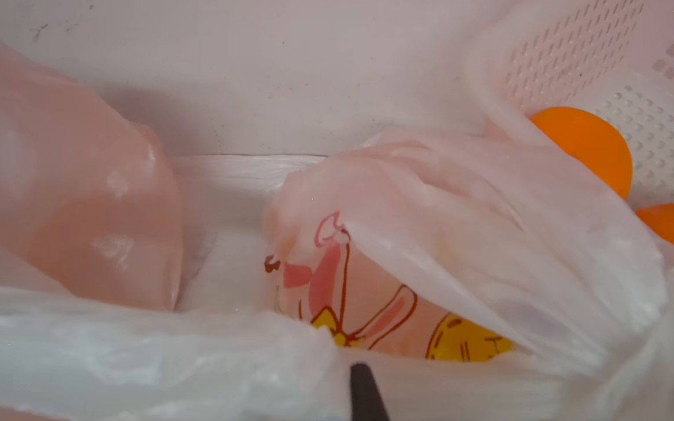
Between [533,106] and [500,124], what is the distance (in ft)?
0.321

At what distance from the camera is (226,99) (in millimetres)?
323

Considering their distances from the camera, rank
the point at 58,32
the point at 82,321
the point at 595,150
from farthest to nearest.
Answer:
1. the point at 58,32
2. the point at 595,150
3. the point at 82,321

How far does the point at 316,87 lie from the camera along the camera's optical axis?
33.1 centimetres

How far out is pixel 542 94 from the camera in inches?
10.42

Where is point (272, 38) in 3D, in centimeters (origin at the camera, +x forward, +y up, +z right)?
(35.8, 15.3, -6.1)

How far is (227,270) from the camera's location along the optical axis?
259 millimetres

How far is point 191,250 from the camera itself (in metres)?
0.265

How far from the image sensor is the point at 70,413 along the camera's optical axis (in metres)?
0.100

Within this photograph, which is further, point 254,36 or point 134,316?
point 254,36

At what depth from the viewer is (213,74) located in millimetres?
336

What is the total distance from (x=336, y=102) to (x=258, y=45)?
3.92 inches

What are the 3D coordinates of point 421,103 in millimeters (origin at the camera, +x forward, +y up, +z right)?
(324, 86, 72)

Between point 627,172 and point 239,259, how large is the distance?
24.9cm

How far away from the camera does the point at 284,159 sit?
0.965ft

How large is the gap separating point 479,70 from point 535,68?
68mm

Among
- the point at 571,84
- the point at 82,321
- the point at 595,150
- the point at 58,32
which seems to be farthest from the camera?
the point at 58,32

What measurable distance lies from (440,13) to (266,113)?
209 millimetres

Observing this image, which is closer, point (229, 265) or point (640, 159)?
point (229, 265)

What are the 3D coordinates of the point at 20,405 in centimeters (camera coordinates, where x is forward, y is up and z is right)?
(9.9, -4.2, -7.4)

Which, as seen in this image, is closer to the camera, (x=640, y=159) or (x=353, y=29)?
(x=640, y=159)

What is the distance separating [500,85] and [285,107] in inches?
6.79

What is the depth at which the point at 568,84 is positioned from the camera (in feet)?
0.922
